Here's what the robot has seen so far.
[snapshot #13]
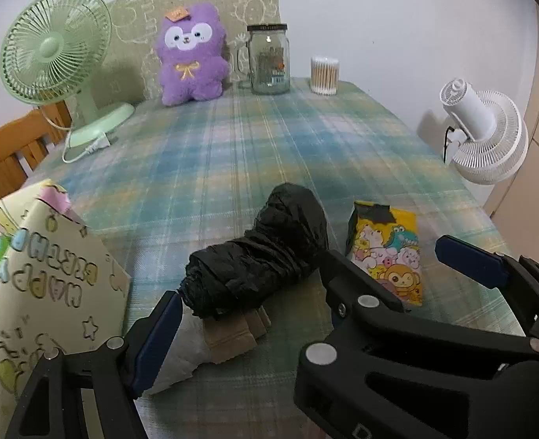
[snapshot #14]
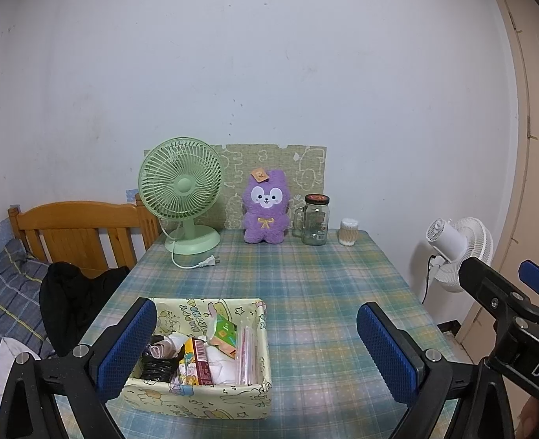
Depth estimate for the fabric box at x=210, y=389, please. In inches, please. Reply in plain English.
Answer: The image puts the fabric box at x=210, y=389 at a depth of 7.8 inches.
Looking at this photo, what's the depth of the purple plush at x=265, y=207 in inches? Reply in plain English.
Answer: The purple plush at x=265, y=207 has a depth from the camera of 27.3 inches.
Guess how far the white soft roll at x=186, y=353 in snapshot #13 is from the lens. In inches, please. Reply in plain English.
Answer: The depth of the white soft roll at x=186, y=353 in snapshot #13 is 4.3 inches.
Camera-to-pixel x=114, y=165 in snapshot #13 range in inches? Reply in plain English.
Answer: The camera is separated from pixel x=114, y=165 in snapshot #13 by 10.6 inches.
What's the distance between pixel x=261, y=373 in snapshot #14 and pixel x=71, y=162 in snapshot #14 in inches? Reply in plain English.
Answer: Taking depth into account, pixel x=261, y=373 in snapshot #14 and pixel x=71, y=162 in snapshot #14 are 38.0 inches apart.
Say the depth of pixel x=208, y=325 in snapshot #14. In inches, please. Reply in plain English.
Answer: The estimated depth of pixel x=208, y=325 in snapshot #14 from the camera is 12.6 inches.
